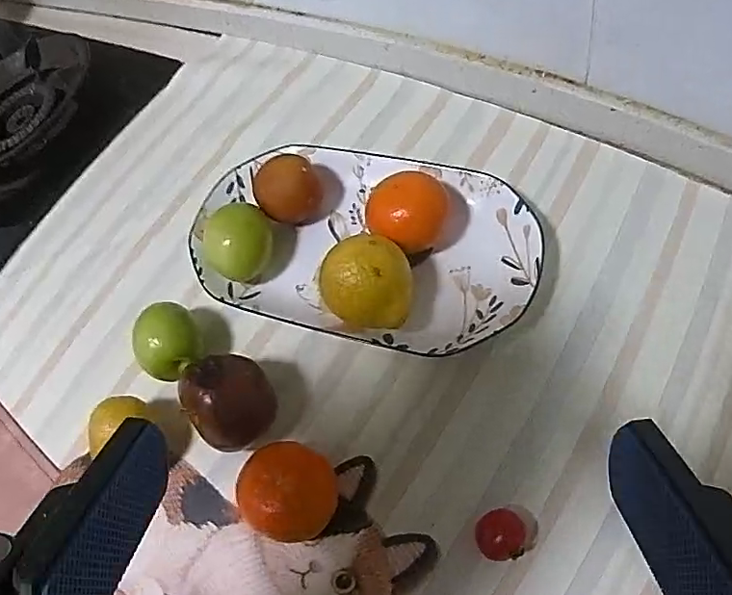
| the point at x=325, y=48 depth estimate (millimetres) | 559 |
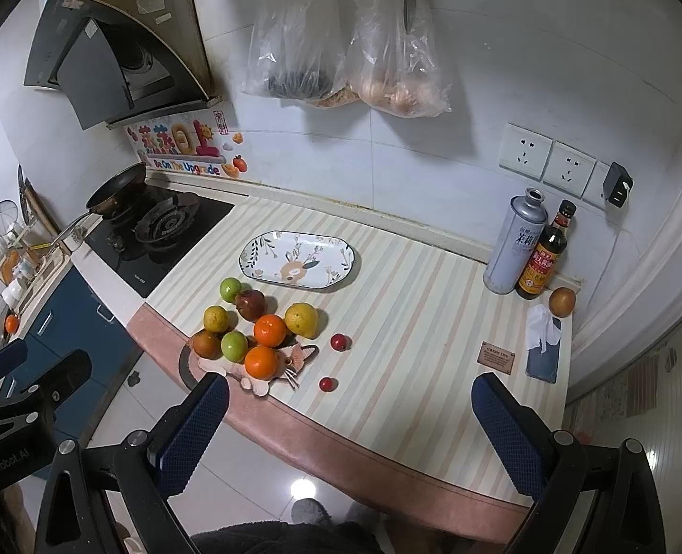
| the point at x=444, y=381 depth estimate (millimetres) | 458 |
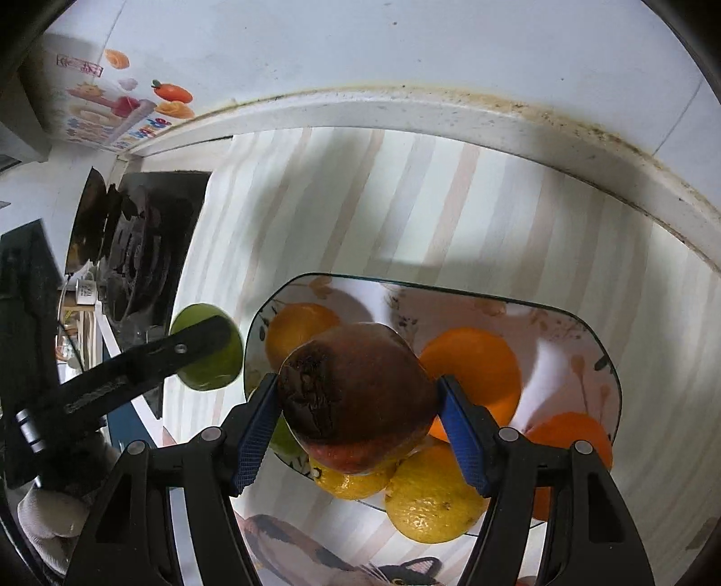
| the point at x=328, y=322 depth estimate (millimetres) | 161 |
